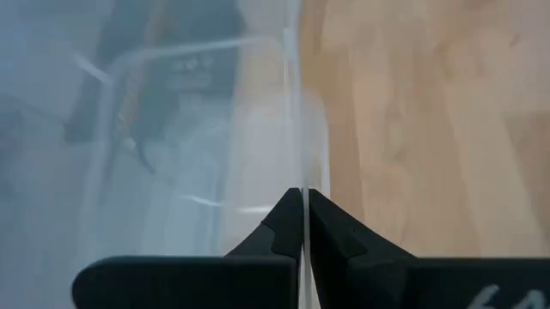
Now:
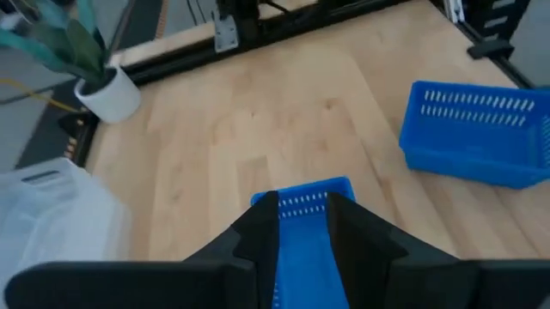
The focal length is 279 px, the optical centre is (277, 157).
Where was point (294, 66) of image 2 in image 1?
out of view
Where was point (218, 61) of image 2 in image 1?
out of view
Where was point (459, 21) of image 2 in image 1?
out of view
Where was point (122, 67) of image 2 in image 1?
out of view
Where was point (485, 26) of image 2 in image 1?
out of view
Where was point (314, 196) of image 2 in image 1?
out of view
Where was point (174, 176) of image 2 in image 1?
[386, 121]
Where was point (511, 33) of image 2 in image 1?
out of view
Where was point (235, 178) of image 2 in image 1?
[503, 141]
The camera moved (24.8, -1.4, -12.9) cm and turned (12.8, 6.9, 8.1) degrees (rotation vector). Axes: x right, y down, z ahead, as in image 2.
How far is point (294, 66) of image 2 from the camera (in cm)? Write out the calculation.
Match in image 1: out of view, so can't triangulate
Depth ≈ 53.1 cm
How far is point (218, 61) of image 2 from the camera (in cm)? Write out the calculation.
Match in image 1: out of view, so can't triangulate
Depth ≈ 60.2 cm
